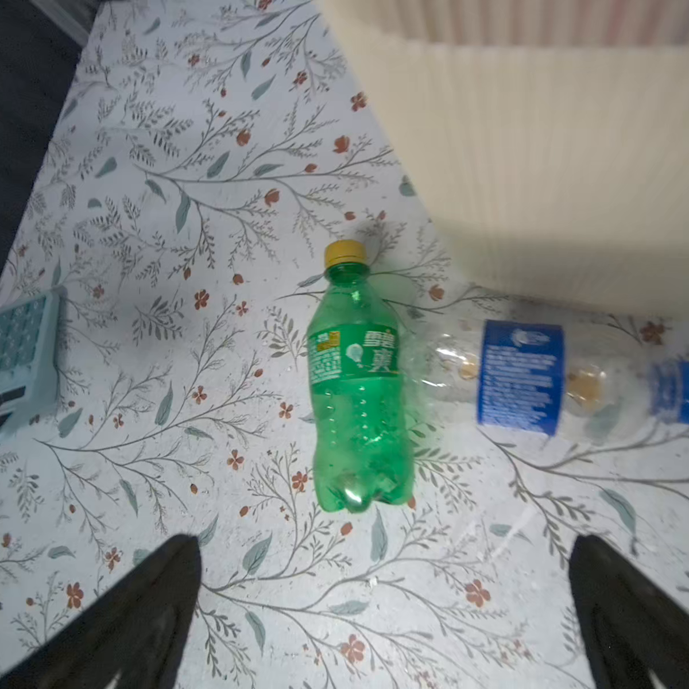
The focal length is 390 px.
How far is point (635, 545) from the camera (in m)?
0.21
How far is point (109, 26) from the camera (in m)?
0.47
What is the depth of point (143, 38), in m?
0.44
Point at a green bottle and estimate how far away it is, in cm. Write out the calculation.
Location: (360, 388)
Edge pixels: (342, 239), (367, 508)
Span in the image = sqrt((367 - 342)^2 + (508 - 239)^2) = 270 px
Actual span: about 15.8 cm
Distance from the camera = focal length * actual span / span in the image = 390 * 15.8 / 270 = 22.8 cm
